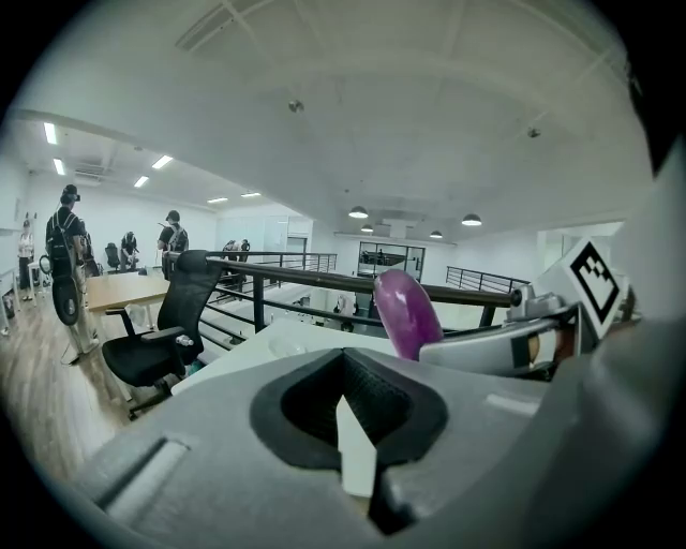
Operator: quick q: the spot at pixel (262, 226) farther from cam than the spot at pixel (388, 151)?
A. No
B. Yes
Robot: B.
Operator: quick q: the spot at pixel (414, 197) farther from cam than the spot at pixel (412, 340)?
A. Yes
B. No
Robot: A.
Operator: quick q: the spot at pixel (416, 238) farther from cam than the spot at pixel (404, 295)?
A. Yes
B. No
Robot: A.
